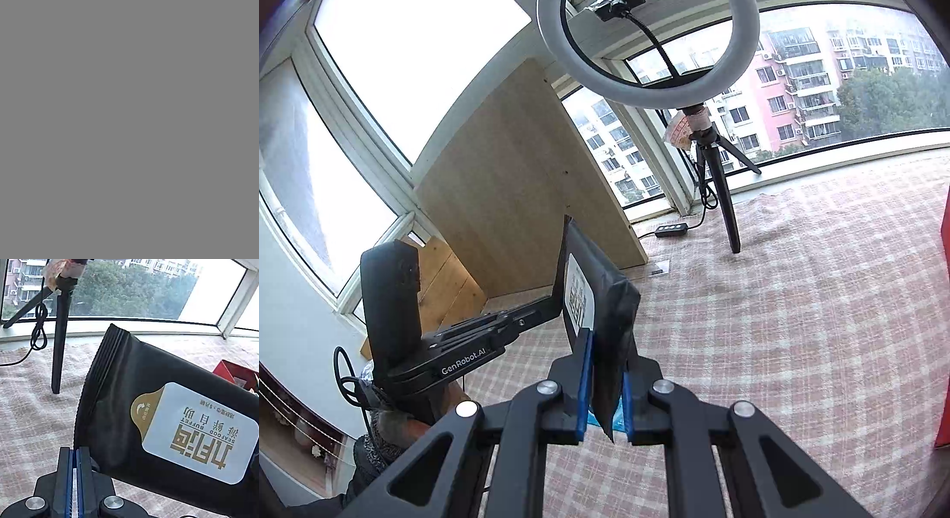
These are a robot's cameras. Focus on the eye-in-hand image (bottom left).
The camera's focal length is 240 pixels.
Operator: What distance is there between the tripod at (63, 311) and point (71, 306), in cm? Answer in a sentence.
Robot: The tripod at (63, 311) and point (71, 306) are 19.7 cm apart.
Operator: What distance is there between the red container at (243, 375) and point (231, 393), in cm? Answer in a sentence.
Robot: The red container at (243, 375) and point (231, 393) are 55.0 cm apart.
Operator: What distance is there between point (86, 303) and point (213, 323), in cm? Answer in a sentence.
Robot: Point (86, 303) and point (213, 323) are 62.0 cm apart.
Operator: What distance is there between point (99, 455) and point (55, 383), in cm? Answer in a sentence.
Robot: Point (99, 455) and point (55, 383) are 28.4 cm apart.
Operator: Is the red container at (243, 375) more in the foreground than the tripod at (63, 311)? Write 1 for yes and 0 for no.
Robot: 0
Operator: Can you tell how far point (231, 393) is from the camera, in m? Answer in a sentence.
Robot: The depth of point (231, 393) is 0.120 m.
